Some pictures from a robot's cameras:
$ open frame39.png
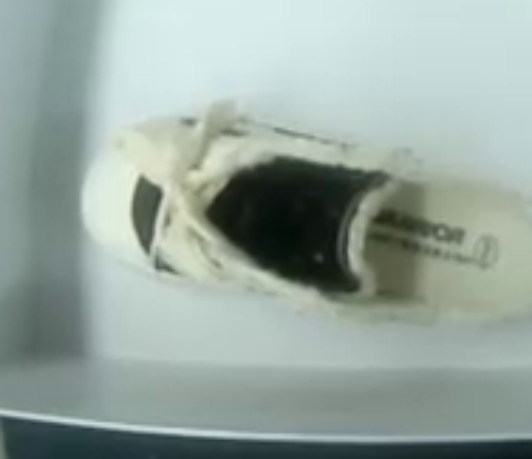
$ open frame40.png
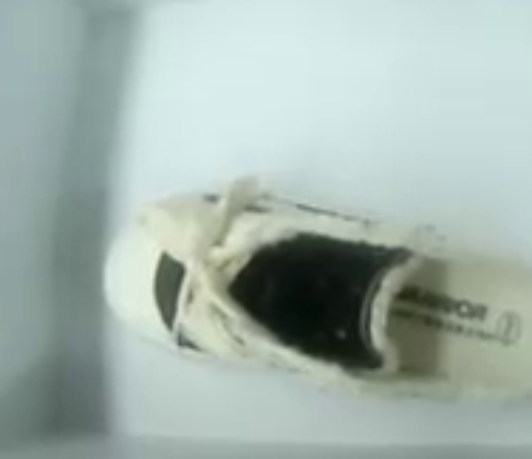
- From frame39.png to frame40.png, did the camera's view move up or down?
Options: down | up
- up
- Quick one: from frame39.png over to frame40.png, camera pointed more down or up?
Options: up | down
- up
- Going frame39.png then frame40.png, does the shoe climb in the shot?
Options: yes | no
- no
